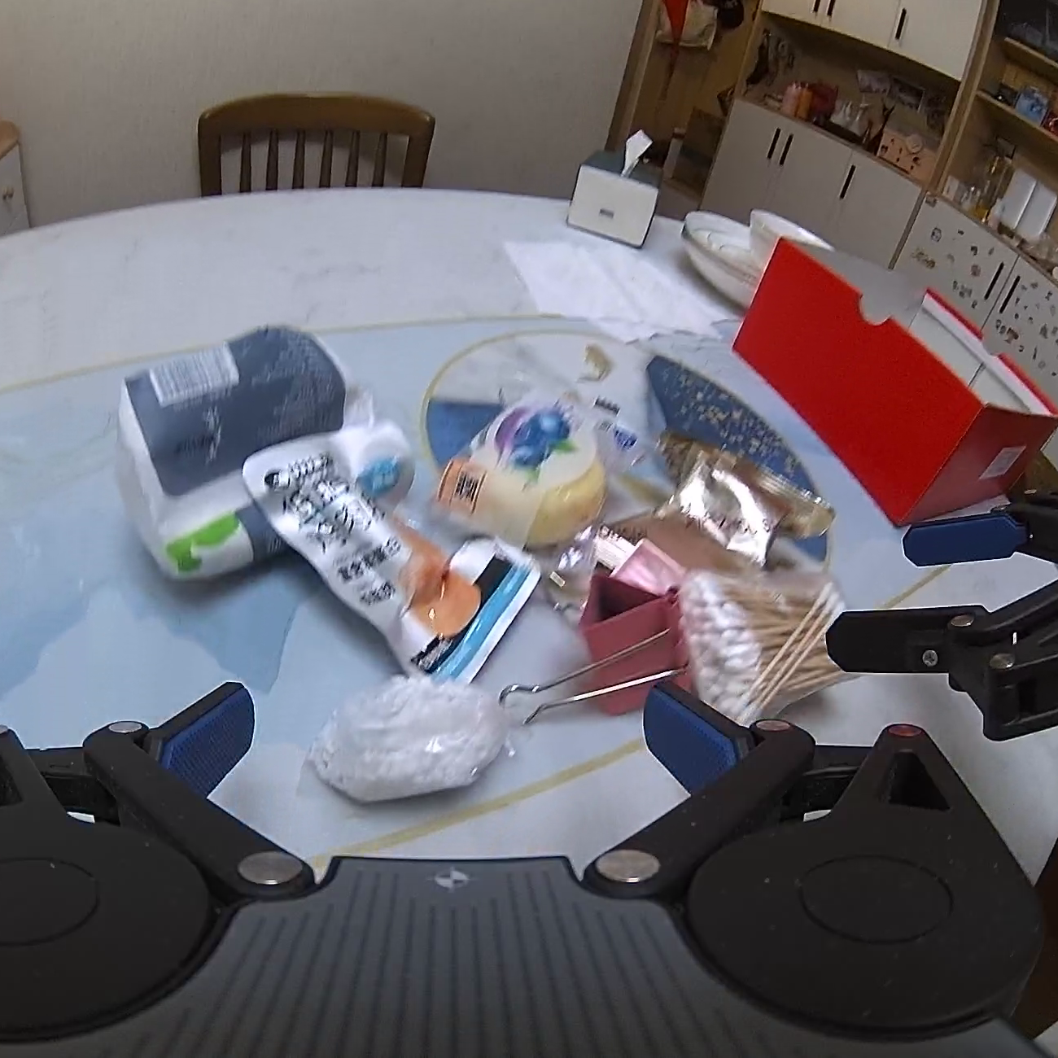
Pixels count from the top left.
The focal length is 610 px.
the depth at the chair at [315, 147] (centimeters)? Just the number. 101.4
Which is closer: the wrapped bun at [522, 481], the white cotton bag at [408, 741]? white cotton bag
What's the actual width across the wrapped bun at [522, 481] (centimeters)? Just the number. 6.2
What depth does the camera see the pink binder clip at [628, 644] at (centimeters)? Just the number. 19.3
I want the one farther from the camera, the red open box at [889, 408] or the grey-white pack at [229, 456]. red open box
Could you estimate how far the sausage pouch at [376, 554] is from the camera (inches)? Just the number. 8.8
